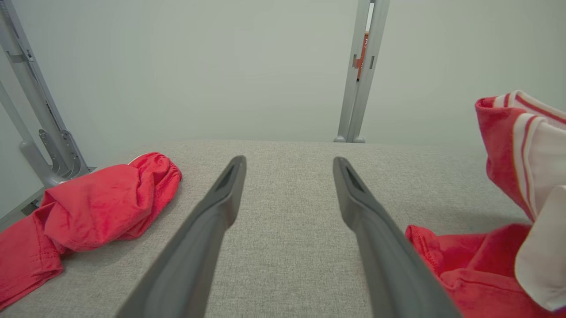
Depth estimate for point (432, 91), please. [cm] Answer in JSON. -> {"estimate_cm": 65.0}
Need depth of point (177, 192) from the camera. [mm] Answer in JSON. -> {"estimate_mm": 288}
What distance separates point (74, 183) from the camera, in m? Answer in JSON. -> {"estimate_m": 0.230}
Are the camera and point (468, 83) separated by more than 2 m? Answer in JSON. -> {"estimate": false}
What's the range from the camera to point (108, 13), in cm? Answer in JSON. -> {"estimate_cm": 56.9}
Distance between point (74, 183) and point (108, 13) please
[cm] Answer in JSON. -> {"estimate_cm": 59.3}
